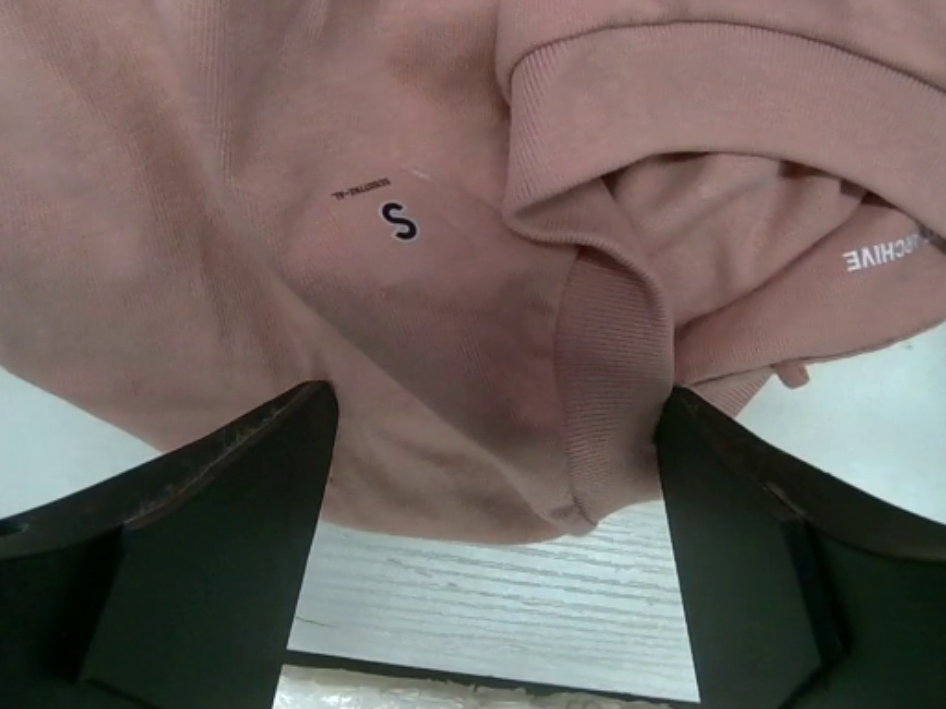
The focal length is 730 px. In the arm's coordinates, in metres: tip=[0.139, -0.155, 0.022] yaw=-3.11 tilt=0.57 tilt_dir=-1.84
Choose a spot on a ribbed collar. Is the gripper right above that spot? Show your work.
Ribbed collar: at (608, 372)
Going straight down, the gripper lands at: (491, 400)
Error right in the image ≈ 0.021 m
Error up in the image ≈ 0.010 m
Image right, in the arm's axes = (cos(yaw), sin(yaw)) = (cos(-3.11), sin(-3.11)) = (-1.000, -0.032)
Image up, in the arm's axes = (-sin(yaw), cos(yaw)) = (0.032, -1.000)
Move = error right × image right + error up × image up = 0.021 × (-1.000, -0.032) + 0.010 × (0.032, -1.000) = (-0.021, -0.011) m
Target = tip + move = (0.139, -0.155) + (-0.021, -0.011) = (0.118, -0.166) m
Length of the move = √((-0.021)² + (-0.011)²) = 0.024 m
Lined up (within 0.02 m)? 0.024 ≥ 0.02, so no
